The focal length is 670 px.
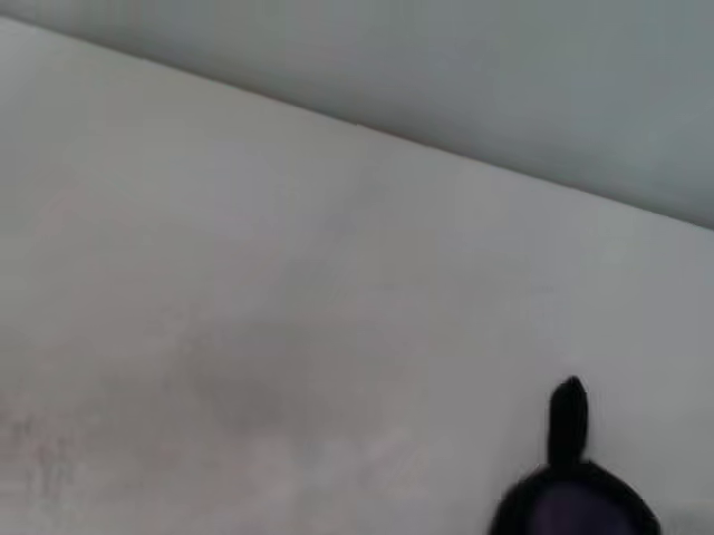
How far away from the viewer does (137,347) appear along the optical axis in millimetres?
345

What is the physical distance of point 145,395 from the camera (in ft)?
1.075

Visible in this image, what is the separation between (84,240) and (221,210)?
7.9cm

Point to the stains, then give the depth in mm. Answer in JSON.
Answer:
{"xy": [285, 380], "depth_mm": 326}

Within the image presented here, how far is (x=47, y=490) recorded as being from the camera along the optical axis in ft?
1.000

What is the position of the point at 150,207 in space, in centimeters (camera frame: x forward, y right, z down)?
(40.2, -12.7, -3.6)

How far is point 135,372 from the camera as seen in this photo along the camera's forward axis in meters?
0.336

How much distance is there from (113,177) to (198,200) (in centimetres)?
6.0

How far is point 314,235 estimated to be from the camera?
37.9 cm

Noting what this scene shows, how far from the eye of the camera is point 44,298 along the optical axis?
1.209 ft

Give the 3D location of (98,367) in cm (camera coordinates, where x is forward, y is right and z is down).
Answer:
(34.0, -13.3, 4.9)

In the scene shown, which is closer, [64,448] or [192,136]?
[64,448]

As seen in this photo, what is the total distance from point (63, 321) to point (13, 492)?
90mm

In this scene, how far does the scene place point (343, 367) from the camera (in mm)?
328

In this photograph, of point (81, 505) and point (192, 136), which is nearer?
point (81, 505)

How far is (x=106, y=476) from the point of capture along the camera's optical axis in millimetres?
305

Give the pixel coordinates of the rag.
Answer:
[571, 507]
